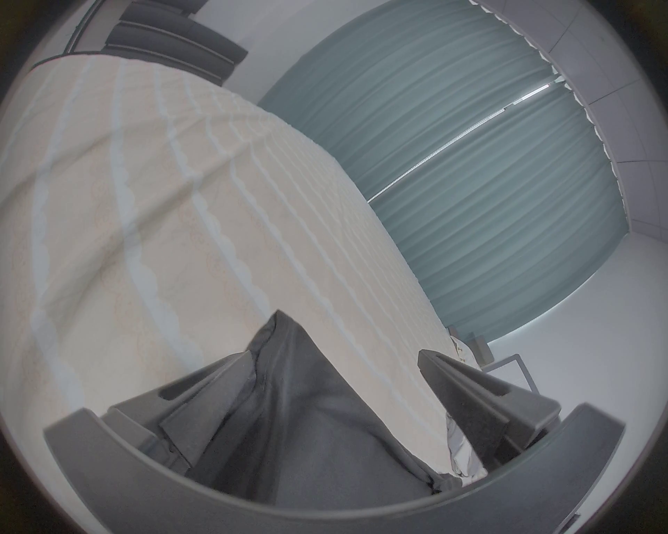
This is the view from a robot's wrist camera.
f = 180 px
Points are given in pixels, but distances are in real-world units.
As the crow flies, the spot at (241, 158) to the spot at (397, 165) is 130.4 cm.
The depth of the spot at (495, 206) is 102.0 cm.
The distance from the camera to the spot at (241, 158) is 23.9 cm.
The spot at (465, 145) sits 97.9 cm from the camera.
The distance from the camera to the spot at (374, 275) is 43.9 cm.
In this image, the depth of the spot at (397, 165) is roughly 121.2 cm.
Seen from the camera, the spot at (460, 347) lies at a depth of 103.4 cm.
